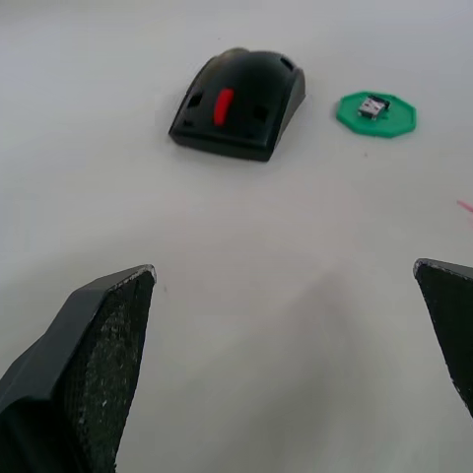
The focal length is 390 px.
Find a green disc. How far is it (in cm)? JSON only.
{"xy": [394, 122], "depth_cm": 22.4}
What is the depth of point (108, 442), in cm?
6.8
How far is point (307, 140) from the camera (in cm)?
22.0
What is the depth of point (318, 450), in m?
0.109
